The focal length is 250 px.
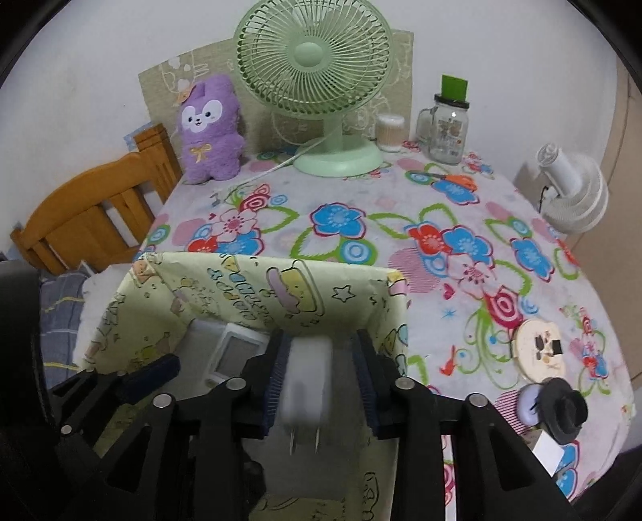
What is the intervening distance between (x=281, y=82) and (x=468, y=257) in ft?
1.071

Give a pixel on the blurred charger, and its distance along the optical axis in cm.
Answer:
[307,385], 17.9 cm

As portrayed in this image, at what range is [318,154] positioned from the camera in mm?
413

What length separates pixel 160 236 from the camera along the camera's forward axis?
0.336m

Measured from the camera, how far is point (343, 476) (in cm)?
13.2

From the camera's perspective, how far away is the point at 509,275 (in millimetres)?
236

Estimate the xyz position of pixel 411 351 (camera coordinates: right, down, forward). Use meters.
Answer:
(0.080, 0.067, 0.198)

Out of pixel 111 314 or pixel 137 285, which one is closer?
pixel 111 314

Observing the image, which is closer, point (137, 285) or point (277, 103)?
point (137, 285)

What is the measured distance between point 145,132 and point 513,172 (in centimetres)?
103.6

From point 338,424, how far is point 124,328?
176 mm

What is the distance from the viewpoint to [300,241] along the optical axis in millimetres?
296

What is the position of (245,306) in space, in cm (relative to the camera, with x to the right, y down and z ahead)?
(-5.4, 2.4, 17.6)

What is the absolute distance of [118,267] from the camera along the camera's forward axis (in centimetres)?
40.1

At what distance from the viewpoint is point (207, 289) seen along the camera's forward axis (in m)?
0.172

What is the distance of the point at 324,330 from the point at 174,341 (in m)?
0.139

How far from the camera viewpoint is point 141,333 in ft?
0.512

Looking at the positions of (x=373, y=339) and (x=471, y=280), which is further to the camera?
(x=471, y=280)
